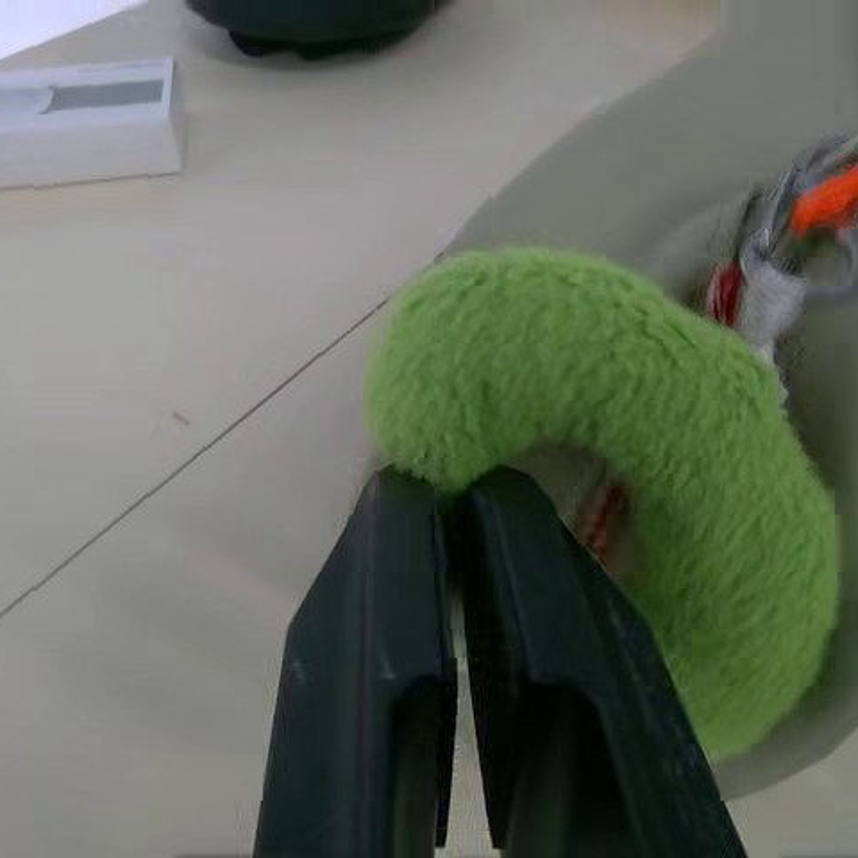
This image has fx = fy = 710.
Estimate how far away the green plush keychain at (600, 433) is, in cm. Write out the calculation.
Real size ≈ 6.9 cm
Opposite edges: (426, 274), (826, 639)
Size in the image = √((826 - 426)² + (639 - 274)²) = 542 px
Distance = focal length · real size / size in the image = 710 · 6.9 / 542 = 9.0 cm
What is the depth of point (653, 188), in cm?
11.7
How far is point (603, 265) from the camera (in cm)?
8.5
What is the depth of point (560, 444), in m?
0.087
